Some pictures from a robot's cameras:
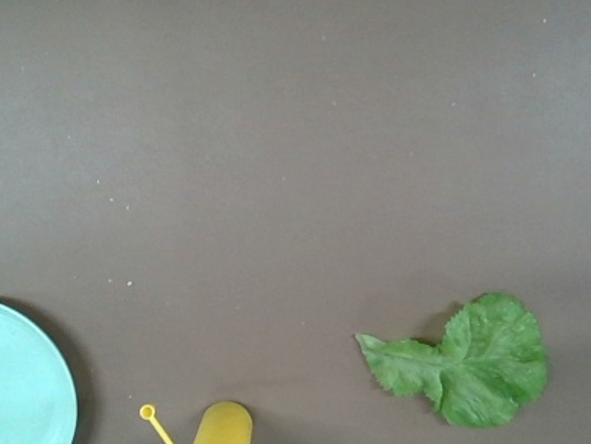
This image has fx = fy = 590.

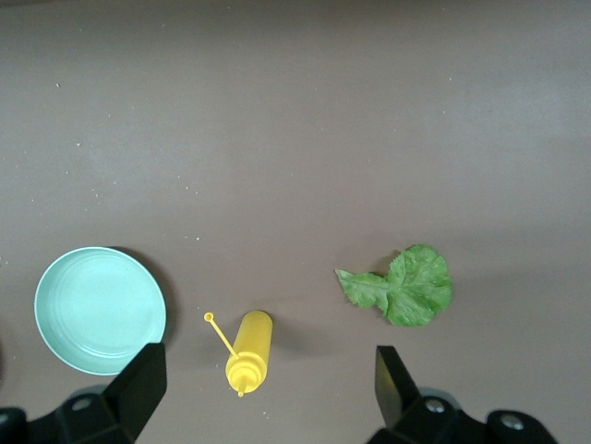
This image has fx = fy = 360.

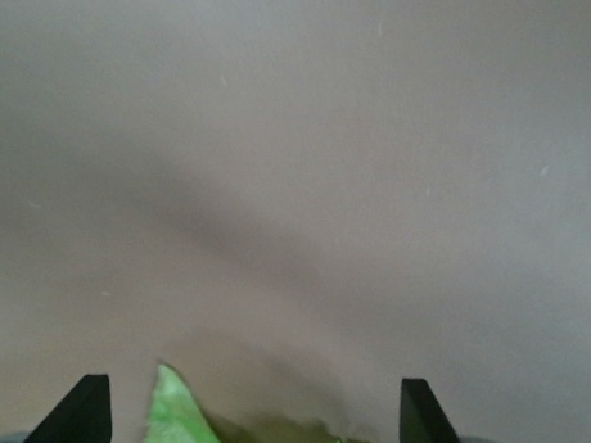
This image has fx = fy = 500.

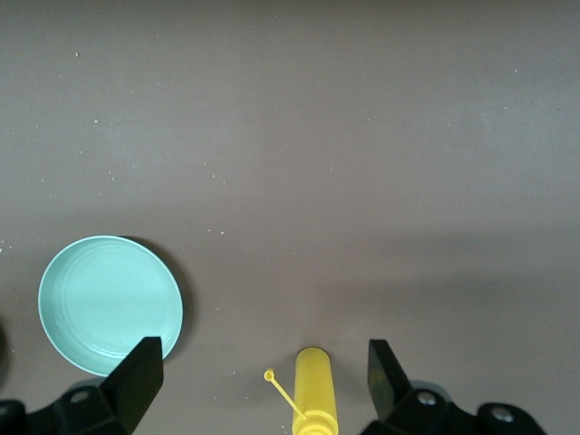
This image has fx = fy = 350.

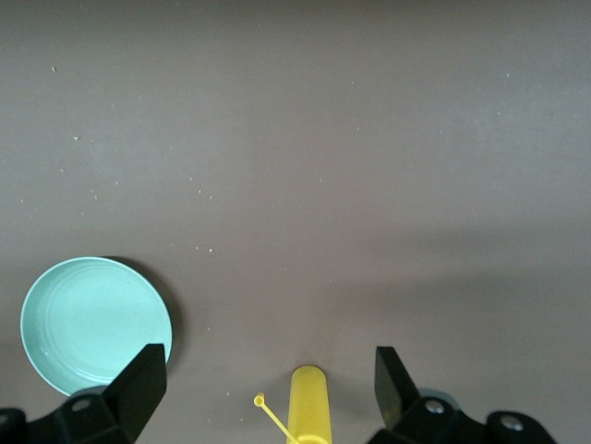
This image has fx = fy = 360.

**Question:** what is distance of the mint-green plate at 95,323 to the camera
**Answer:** 48.1cm

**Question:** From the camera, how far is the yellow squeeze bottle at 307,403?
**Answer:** 40.3cm

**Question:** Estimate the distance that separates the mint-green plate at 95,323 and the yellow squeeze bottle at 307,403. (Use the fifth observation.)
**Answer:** 30.4cm

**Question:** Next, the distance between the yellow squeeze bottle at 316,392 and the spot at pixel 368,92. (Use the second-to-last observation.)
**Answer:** 36.5cm

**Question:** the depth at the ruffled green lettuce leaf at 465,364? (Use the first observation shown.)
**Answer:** 51.7cm

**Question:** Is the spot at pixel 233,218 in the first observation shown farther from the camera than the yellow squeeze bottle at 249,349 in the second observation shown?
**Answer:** yes

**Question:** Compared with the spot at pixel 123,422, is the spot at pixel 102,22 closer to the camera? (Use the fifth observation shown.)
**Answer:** no

